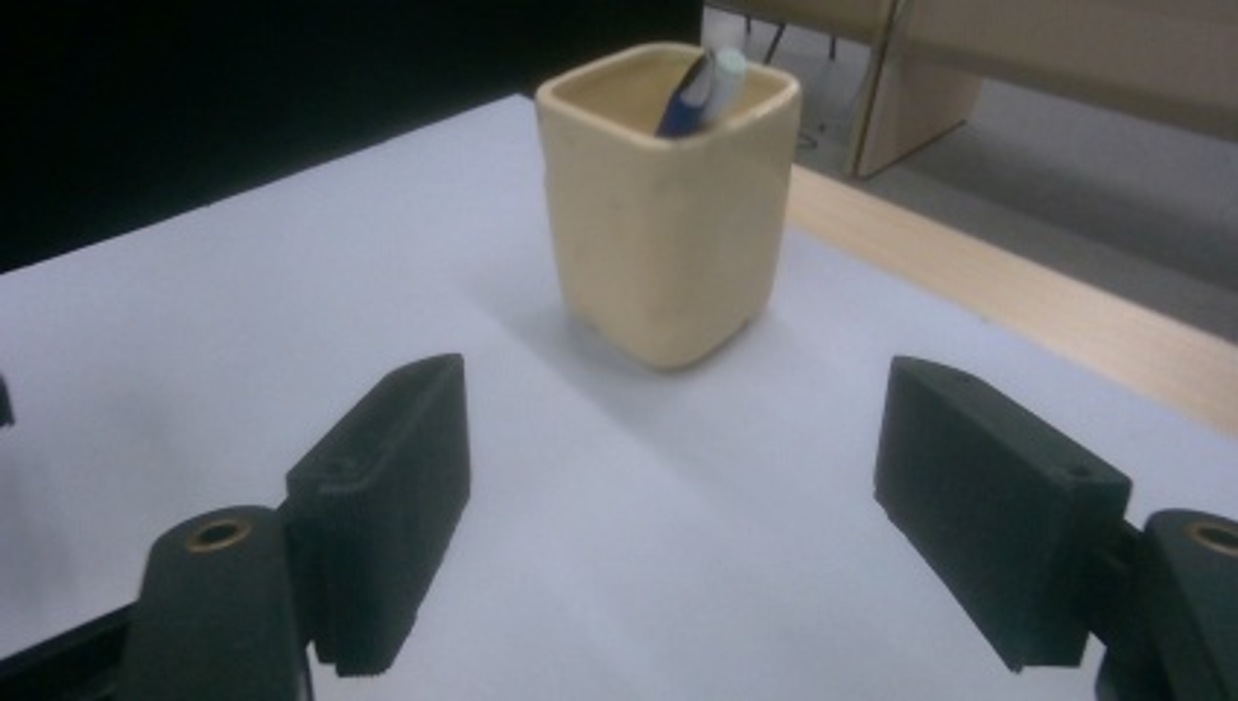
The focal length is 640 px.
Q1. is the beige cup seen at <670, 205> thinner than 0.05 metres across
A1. nope

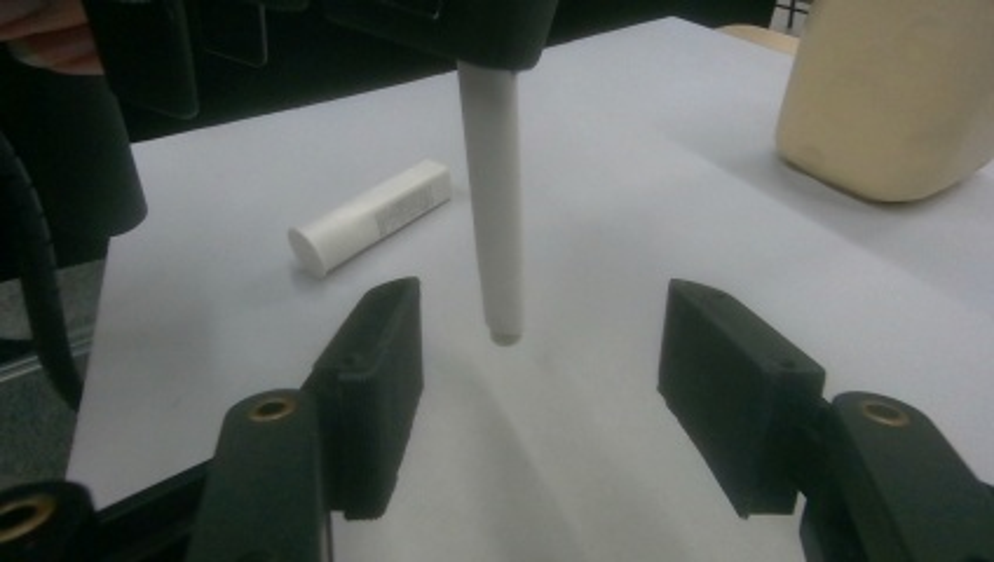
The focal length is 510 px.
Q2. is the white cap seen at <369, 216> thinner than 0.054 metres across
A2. yep

